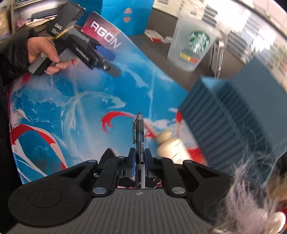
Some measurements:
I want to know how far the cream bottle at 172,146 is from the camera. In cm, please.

roughly 18.7 centimeters

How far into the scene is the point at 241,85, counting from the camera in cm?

roughly 22.8 centimeters

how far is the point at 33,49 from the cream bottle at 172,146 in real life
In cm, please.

roughly 33.7 centimeters

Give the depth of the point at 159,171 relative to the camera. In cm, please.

roughly 8.7 centimeters

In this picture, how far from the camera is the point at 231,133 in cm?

roughly 16.9 centimeters

